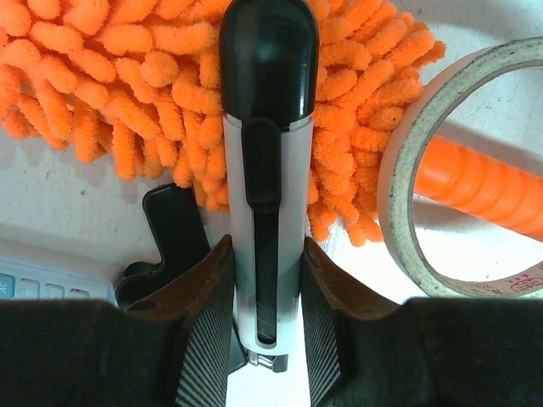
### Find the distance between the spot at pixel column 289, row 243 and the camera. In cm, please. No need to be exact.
12 cm

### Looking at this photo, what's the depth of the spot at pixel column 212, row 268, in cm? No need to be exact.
10 cm

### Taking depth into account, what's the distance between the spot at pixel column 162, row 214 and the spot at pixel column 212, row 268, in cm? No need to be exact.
5 cm

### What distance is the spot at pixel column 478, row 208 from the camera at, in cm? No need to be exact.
13 cm

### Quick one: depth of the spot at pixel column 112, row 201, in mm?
150 mm

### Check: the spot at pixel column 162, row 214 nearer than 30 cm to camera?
yep

